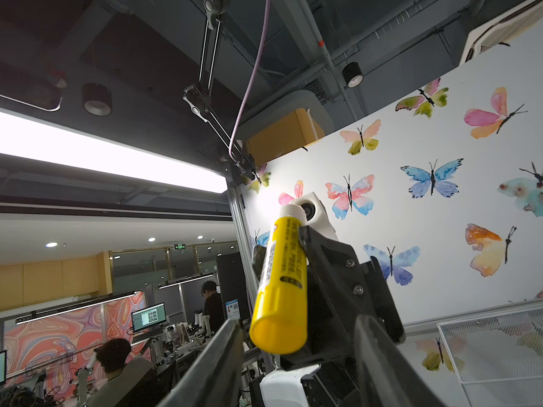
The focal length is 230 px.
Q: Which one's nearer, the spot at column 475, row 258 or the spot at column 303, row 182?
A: spot at column 475, row 258
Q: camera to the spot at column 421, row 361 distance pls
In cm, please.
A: 53.6
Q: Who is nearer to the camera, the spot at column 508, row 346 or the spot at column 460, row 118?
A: spot at column 508, row 346
